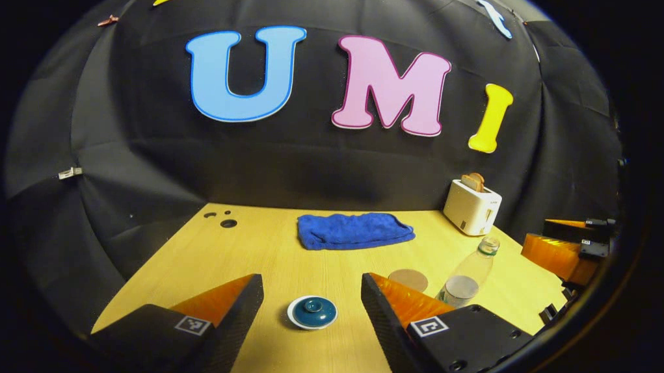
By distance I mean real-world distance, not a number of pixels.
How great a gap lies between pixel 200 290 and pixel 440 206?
902 mm

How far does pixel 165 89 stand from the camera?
15.46 inches

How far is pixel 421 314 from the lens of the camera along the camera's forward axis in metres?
0.084

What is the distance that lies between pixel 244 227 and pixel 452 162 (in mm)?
773

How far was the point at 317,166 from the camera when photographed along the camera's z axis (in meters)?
0.626

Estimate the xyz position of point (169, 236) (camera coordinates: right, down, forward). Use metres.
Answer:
(-0.594, 0.221, 0.568)

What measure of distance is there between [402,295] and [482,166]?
870 mm

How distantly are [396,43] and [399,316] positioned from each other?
2.147ft

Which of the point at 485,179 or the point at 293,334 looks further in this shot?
the point at 485,179

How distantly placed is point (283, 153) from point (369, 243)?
1.284 feet

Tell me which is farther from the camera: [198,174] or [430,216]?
[430,216]

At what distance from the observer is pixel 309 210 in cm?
73.3

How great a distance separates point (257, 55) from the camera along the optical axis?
1.331 feet

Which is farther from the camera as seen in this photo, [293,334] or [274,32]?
[274,32]

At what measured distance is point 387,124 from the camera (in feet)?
1.872

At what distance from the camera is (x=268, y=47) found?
0.397m

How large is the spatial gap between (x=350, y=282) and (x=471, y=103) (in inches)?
29.26

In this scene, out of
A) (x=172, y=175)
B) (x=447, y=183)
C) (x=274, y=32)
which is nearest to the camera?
(x=274, y=32)

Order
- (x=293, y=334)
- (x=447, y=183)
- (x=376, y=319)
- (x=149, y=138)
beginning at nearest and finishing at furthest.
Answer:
(x=376, y=319)
(x=293, y=334)
(x=149, y=138)
(x=447, y=183)

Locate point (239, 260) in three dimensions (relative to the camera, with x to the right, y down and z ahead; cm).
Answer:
(-22.6, 21.2, 44.6)

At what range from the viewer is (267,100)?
1.572ft

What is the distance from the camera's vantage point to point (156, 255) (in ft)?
1.219

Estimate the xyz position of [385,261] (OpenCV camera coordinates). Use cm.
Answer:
(14.7, 22.4, 50.1)
